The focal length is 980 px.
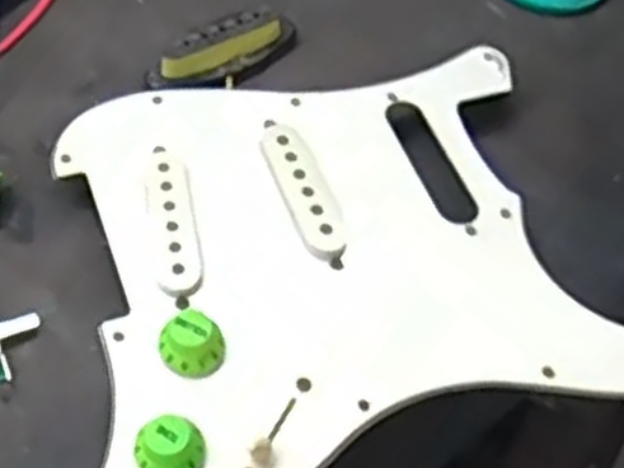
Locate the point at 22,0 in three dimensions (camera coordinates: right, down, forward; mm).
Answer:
(-146, -118, 479)

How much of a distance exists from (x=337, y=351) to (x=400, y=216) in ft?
0.230

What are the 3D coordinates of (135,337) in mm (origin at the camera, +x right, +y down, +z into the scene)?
(-68, 40, 371)

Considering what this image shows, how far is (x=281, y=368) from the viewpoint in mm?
371

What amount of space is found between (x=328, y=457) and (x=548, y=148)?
0.660ft

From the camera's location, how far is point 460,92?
0.463 m

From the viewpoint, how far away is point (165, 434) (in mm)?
335

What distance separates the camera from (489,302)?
401 mm

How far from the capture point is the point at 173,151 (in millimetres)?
421

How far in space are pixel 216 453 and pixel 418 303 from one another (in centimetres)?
10.2

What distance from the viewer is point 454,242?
16.40 inches

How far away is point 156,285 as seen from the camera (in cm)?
38.2

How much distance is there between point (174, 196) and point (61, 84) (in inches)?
3.86

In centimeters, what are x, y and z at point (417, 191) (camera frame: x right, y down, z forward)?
(4.2, -1.8, 42.8)

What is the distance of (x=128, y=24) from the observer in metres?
0.479

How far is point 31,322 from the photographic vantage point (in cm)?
38.6

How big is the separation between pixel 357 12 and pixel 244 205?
153 mm
